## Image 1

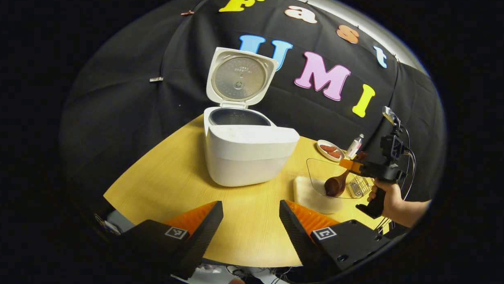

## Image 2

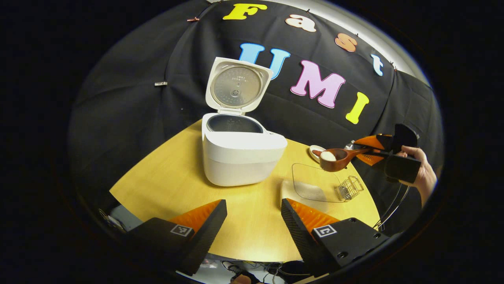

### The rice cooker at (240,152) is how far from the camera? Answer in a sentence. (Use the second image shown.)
The depth of the rice cooker at (240,152) is 28.1 centimeters.

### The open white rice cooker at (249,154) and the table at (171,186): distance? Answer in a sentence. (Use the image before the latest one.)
The actual distance between the open white rice cooker at (249,154) and the table at (171,186) is close to 24.2 centimeters.

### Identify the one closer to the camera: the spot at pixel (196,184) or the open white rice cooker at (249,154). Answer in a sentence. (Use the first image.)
Comparing the spot at pixel (196,184) and the open white rice cooker at (249,154), the smaller distance from the camera belongs to the open white rice cooker at (249,154).

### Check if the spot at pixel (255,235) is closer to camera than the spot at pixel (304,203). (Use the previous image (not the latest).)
Yes.

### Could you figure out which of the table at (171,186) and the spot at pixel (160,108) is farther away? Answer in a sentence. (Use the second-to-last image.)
For the table at (171,186) versus the spot at pixel (160,108), the deeper object is the spot at pixel (160,108).

